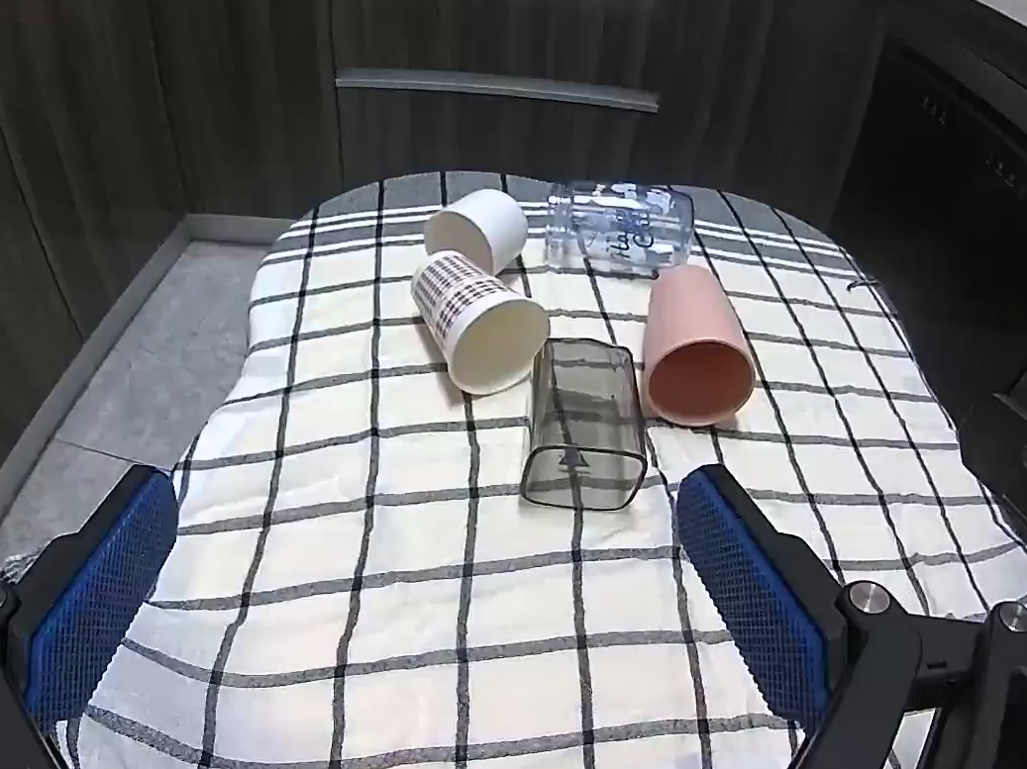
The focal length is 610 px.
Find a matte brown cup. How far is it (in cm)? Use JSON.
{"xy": [700, 374], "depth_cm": 38.7}
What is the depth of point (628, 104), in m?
1.027
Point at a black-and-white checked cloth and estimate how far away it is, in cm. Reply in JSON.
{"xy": [392, 682], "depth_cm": 25.6}
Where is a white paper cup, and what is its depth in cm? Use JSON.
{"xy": [491, 334], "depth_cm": 38.4}
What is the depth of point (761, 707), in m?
0.229
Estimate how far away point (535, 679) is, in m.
0.257
